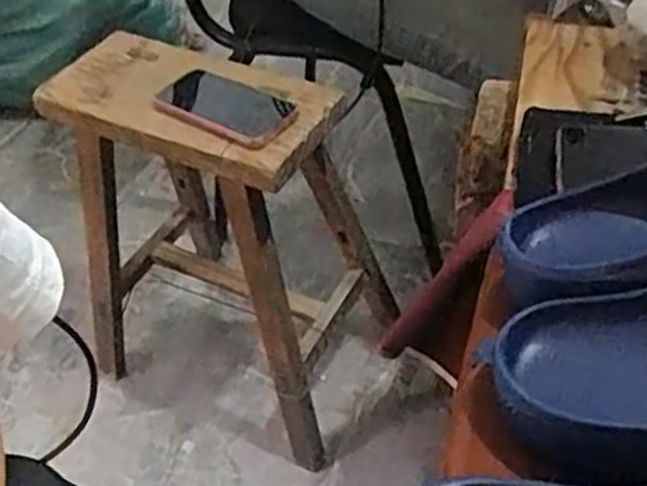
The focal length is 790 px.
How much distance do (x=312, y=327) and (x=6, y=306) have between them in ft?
2.572

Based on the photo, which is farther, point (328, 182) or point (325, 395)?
point (325, 395)

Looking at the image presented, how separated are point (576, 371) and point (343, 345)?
2.935 ft

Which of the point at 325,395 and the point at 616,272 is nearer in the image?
the point at 616,272

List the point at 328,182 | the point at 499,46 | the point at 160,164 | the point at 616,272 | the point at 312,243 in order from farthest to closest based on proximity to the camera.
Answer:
the point at 160,164 > the point at 312,243 > the point at 328,182 > the point at 499,46 > the point at 616,272

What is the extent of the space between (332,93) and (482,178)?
31.4 cm

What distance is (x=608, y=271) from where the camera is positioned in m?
0.421

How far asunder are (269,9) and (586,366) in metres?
0.928

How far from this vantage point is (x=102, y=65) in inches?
40.12

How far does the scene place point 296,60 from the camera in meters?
1.202

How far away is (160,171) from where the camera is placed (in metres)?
1.696

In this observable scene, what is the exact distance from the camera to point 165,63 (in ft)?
3.380

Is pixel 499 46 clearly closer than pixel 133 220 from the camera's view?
Yes

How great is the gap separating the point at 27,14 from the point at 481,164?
145.0cm

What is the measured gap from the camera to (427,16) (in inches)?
40.01

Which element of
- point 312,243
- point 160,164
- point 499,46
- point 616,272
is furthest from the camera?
point 160,164

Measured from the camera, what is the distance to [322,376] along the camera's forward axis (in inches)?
50.19

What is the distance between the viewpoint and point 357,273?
1.160m

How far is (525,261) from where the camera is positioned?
449 mm

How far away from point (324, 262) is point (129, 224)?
40.8cm

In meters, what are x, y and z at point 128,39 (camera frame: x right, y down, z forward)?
(-0.262, -0.272, 1.052)

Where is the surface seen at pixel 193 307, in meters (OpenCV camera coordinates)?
(-0.230, 0.115, 1.398)

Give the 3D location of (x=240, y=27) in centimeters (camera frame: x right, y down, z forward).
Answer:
(-12.8, -33.2, 120.9)
